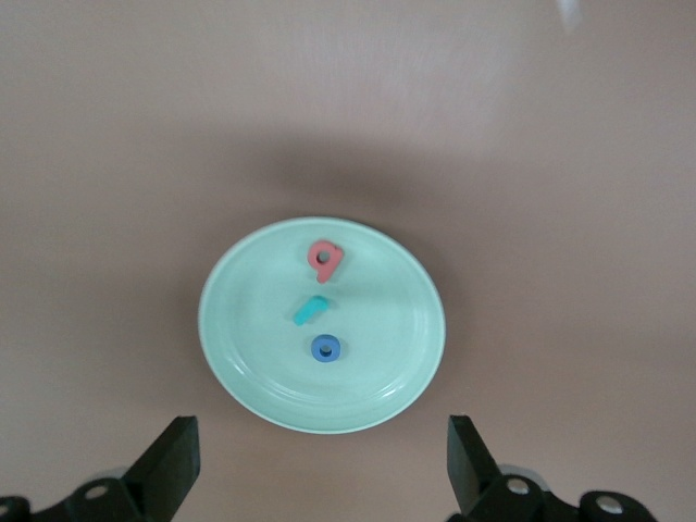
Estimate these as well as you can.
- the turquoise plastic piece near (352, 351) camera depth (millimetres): 369
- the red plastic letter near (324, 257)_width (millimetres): 27
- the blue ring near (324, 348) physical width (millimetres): 24
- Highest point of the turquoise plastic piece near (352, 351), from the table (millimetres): 24
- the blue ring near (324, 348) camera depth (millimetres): 369
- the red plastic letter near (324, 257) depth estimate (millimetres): 340
